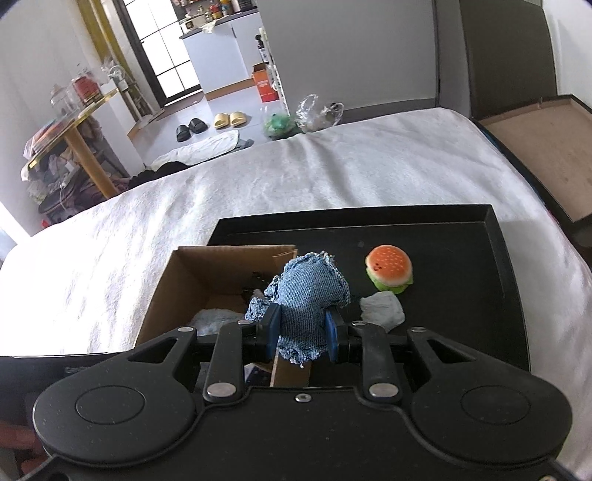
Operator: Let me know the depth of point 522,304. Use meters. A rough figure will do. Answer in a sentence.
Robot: The range from the camera to point 522,304 is 0.24 meters.
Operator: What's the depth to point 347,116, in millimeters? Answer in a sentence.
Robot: Along the camera's viewing axis, point 347,116 is 1386 millimeters out.
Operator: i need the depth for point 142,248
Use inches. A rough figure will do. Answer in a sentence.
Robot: Seen from the camera, point 142,248 lies at a depth of 19 inches.
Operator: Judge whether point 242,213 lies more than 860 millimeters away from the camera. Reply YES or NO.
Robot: NO
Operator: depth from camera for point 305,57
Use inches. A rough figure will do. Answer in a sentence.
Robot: The depth of point 305,57 is 46 inches.
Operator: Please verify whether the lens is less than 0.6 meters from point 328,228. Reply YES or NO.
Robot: YES
